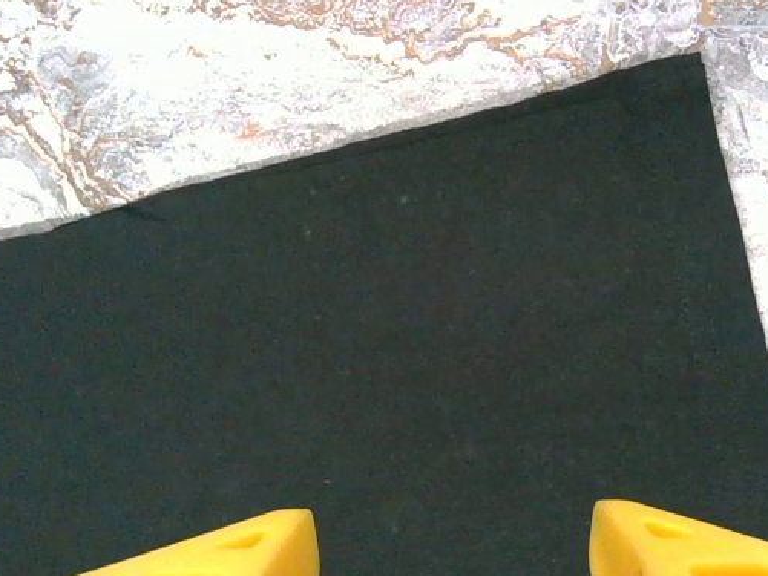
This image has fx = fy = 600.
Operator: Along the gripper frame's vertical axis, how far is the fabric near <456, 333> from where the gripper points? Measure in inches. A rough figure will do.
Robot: down by 1
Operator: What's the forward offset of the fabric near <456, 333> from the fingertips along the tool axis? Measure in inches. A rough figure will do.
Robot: 5
